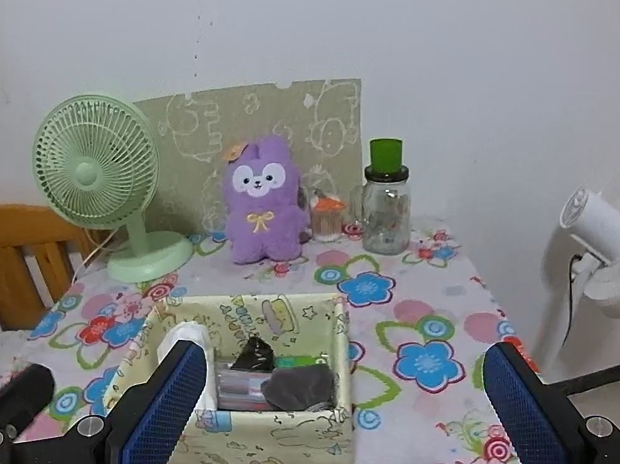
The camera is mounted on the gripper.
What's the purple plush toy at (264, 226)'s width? ~12.2 cm
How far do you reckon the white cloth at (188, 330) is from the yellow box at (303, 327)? ~12.6 cm
